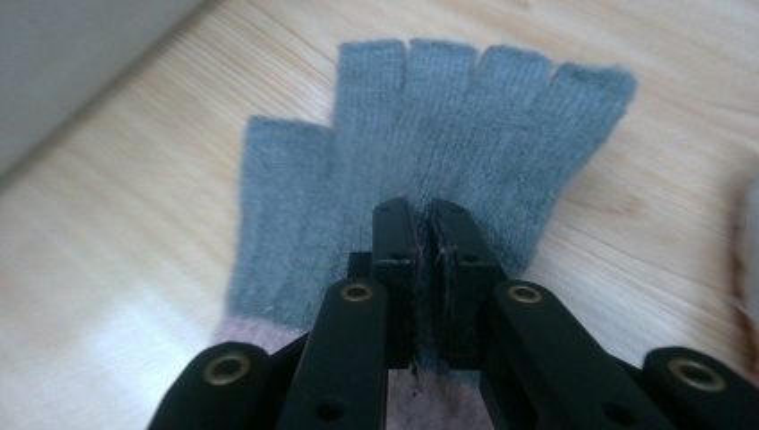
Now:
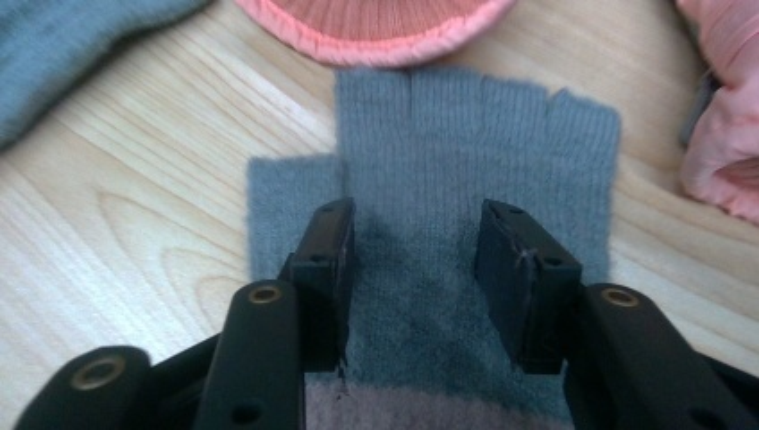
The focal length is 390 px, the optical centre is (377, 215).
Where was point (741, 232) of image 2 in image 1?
out of view
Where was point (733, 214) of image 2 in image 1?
out of view
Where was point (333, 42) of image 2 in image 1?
out of view
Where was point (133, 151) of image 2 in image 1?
out of view
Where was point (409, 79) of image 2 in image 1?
moved
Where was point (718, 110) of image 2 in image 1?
out of view
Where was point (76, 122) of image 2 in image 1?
out of view
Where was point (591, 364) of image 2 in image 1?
on the gripper
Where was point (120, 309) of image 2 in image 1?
out of view
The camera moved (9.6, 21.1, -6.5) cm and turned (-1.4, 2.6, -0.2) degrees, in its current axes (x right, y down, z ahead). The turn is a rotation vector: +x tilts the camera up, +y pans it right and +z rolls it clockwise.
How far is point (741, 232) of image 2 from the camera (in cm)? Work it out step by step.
In image 1: out of view, so can't triangulate
Depth ~ 11.9 cm
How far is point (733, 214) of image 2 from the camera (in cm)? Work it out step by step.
In image 1: out of view, so can't triangulate
Depth ~ 11.8 cm
